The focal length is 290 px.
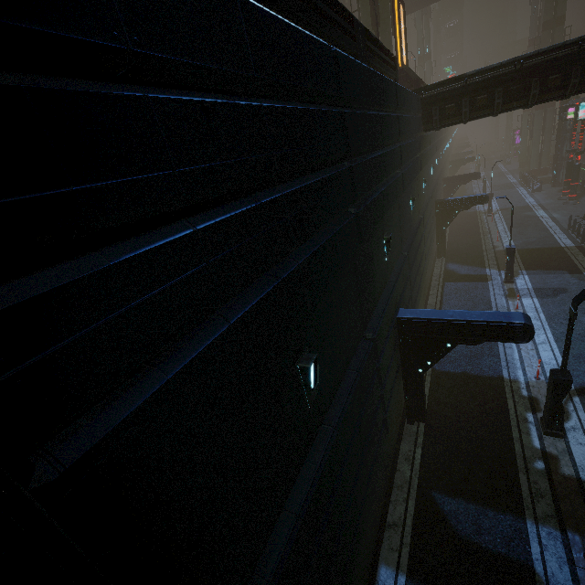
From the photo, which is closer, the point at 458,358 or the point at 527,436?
the point at 527,436

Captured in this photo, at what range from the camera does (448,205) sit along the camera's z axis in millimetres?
23234

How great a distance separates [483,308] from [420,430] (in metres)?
9.90

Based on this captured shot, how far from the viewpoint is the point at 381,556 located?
26.6ft

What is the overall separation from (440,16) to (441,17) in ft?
4.70

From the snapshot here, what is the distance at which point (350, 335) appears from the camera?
21.0ft

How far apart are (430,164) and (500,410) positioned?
59.5 feet

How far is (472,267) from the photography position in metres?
22.5

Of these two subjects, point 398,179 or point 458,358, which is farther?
point 458,358

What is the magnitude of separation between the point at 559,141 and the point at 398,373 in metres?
45.5

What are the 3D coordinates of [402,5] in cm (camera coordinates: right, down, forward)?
(754, -1962, 2003)

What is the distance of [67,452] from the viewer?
1.67 m

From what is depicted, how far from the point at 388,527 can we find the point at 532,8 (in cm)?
6978

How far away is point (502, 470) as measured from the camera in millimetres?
9359

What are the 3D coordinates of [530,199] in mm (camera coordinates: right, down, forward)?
(28390, -11062, 34875)

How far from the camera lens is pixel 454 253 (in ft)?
84.1

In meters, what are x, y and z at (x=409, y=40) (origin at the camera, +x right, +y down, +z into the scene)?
(30.08, -65.00, 75.50)

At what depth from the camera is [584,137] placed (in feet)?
137

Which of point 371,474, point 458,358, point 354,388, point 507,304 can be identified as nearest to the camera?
point 354,388

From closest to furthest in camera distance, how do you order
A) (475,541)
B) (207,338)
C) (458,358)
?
(207,338), (475,541), (458,358)

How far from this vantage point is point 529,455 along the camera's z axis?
9.56m

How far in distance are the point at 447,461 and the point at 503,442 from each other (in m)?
2.08

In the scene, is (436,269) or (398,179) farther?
(436,269)
